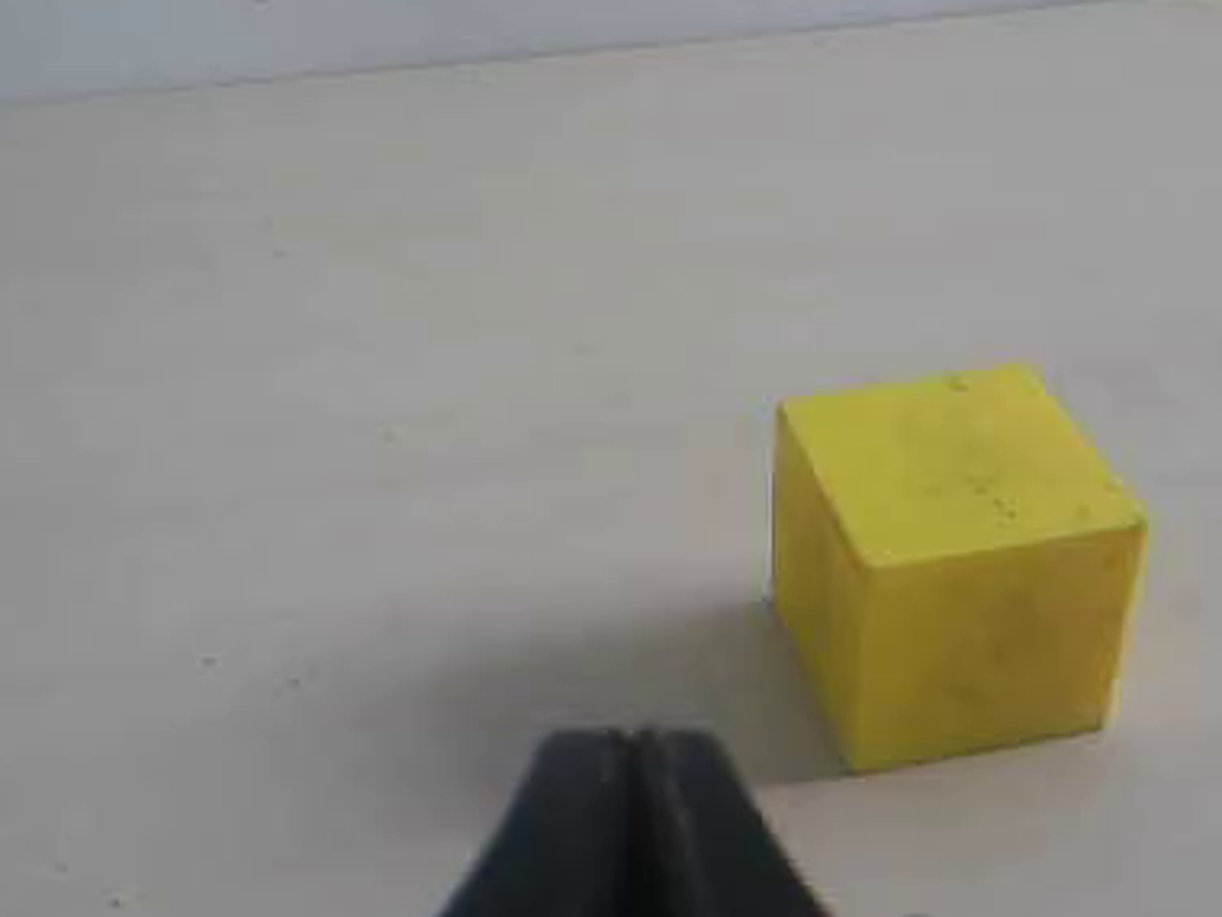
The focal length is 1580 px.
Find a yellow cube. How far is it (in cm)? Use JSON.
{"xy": [956, 558], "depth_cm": 31.1}
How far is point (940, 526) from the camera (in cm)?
31.7
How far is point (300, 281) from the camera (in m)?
0.52
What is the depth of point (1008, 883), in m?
0.32
